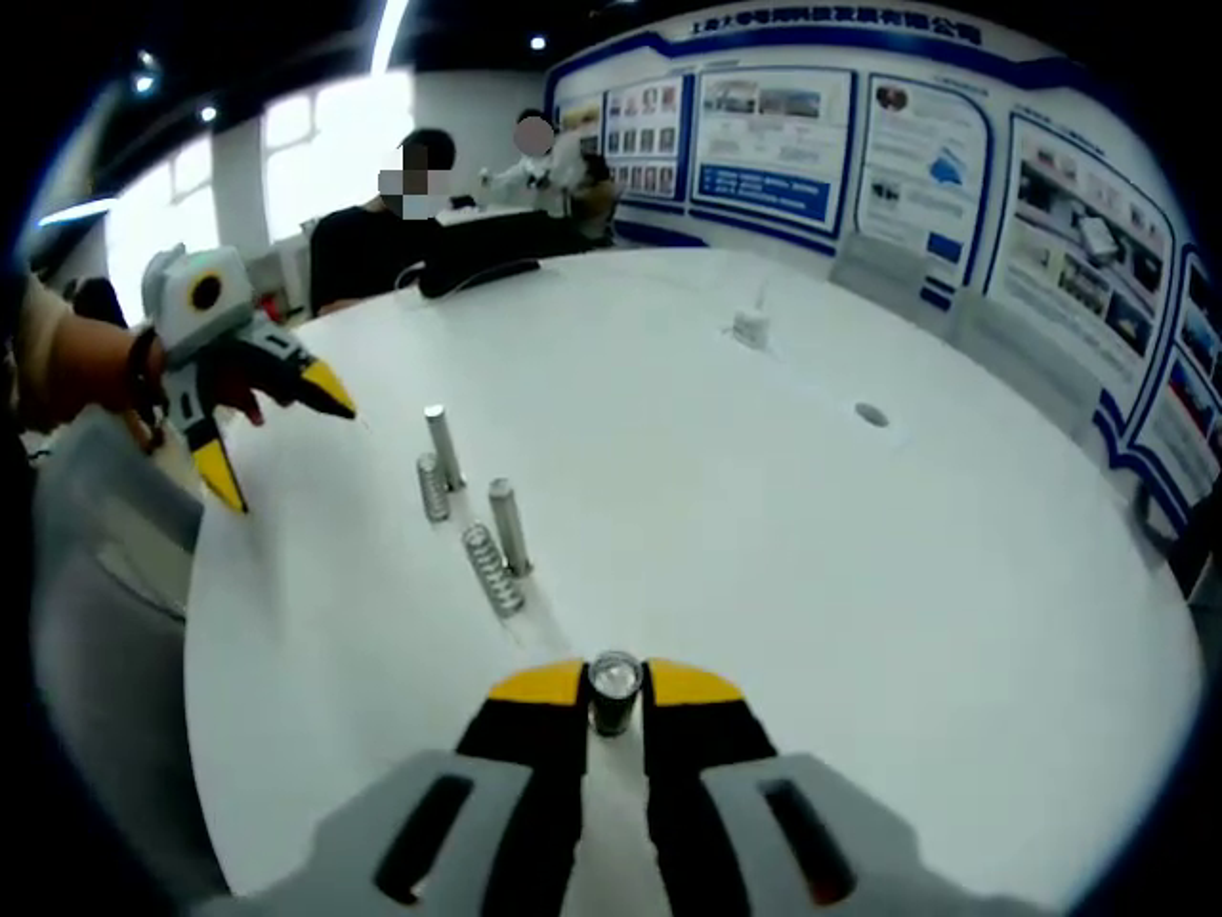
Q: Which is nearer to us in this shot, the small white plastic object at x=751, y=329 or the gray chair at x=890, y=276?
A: The small white plastic object
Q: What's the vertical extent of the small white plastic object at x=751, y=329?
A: 0.039 metres
